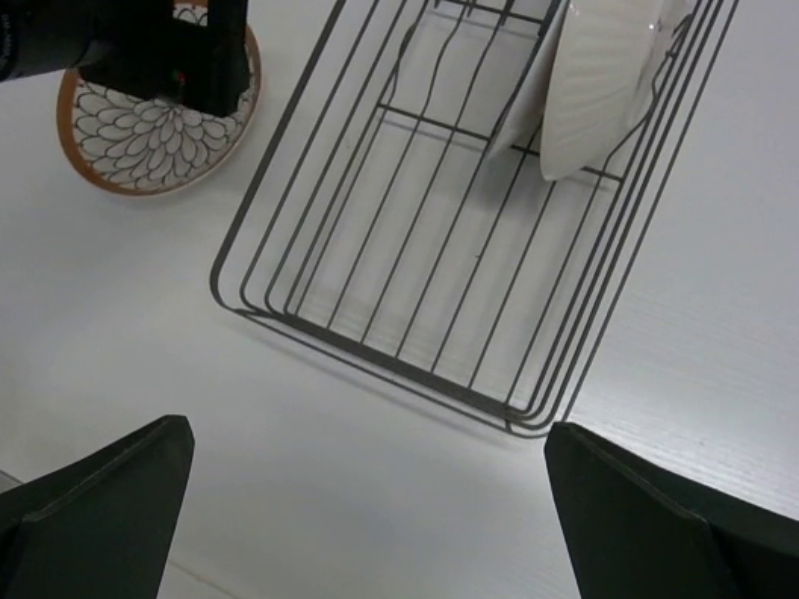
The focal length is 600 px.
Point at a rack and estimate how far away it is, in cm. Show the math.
Pixel: (419, 257)
Endpoints: (307, 68), (651, 217)
Size in the image = √((651 − 307)² + (217 − 68)²) = 375 px
Actual size ≈ 32.6 cm
Depth = focal length × actual size / size in the image = 600 × 32.6 / 375 = 52.2 cm
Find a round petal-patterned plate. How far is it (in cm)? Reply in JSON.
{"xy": [138, 147], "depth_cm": 55.6}
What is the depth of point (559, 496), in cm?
14.0
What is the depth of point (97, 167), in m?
0.546
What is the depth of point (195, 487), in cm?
49.7
